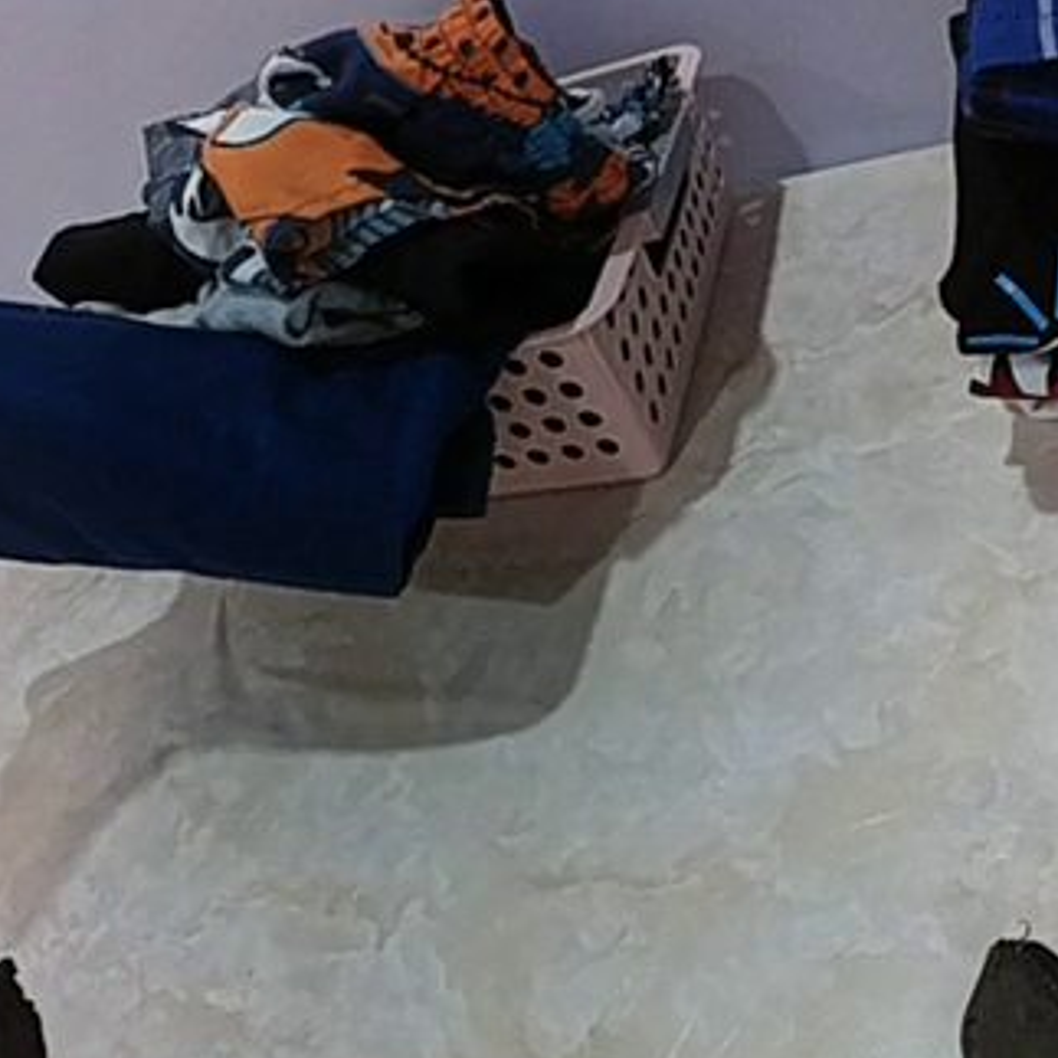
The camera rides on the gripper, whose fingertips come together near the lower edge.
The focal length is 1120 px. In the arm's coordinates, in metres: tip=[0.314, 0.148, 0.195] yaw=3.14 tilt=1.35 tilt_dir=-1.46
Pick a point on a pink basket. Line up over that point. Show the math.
Pink basket: pixel (620, 352)
Spot straight below the gripper: below the picture
Error right in the picture ≈ -0.015 m
Error up in the picture ≈ 0.293 m
Picture right, in the arm's axes = (cos(yaw), sin(yaw)) = (cos(3.14), sin(3.14)) = (-1.000, 0.002)
Picture up, in the arm's axes = (-sin(yaw), cos(yaw)) = (-0.002, -1.000)
Move = error right * picture right + error up * picture up = -0.015 * (-1.000, 0.002) + 0.293 * (-0.002, -1.000) = (0.014, -0.293) m
Target = tip + move = (0.314, 0.148) + (0.014, -0.293) = (0.328, -0.145) m
Length of the move = sqrt(0.014^2 + (-0.293)^2) = 0.293 m
Lined up to begin with (within 0.02 m)? 0.293 >= 0.02, so no
